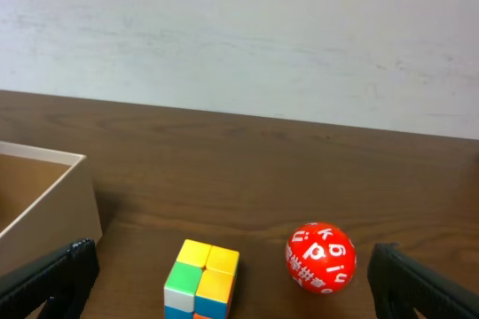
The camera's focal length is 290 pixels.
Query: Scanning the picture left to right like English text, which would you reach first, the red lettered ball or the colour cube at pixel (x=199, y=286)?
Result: the colour cube
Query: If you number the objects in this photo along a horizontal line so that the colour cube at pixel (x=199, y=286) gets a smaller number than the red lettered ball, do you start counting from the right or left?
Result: left
